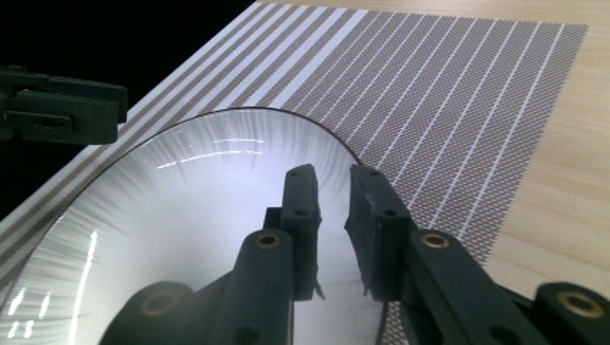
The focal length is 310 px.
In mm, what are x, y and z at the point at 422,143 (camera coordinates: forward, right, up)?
(172, 66, 16)

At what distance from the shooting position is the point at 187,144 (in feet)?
0.637

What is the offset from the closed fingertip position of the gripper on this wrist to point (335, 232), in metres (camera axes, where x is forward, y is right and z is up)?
(0.024, 0.005, -0.018)

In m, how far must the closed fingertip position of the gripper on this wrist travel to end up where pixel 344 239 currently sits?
0.029

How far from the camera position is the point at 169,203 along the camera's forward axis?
0.631 ft

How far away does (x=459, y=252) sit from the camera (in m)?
0.065

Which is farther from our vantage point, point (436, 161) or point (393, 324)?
point (436, 161)

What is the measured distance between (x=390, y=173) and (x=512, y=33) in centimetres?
13.3

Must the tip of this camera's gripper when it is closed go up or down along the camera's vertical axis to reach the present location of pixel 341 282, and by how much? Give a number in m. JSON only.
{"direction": "down", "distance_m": 0.033}

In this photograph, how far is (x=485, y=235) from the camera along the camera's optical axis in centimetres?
13.5

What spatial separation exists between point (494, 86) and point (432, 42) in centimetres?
6.2

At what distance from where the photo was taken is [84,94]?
18.8cm

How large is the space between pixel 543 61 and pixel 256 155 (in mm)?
177

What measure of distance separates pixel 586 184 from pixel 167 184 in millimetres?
216

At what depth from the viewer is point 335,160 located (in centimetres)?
14.5

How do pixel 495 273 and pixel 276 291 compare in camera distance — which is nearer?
pixel 276 291

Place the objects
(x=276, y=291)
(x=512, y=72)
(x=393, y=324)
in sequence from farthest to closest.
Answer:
(x=512, y=72), (x=393, y=324), (x=276, y=291)

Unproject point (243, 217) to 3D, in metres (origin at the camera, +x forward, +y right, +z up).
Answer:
(0.176, -0.034, -0.026)

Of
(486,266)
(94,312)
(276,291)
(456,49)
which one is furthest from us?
(456,49)

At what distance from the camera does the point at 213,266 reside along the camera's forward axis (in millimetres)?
165

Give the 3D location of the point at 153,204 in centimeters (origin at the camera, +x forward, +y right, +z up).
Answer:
(19.2, -9.3, -2.0)

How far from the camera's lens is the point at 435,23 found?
23.3 cm

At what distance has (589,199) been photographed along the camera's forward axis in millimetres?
131

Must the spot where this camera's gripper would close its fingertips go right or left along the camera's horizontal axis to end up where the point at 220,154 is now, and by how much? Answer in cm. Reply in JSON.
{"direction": "left", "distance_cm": 6.0}

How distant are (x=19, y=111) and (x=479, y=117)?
239 millimetres

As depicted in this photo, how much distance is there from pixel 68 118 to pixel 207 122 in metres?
0.070

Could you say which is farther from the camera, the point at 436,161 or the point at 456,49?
the point at 456,49
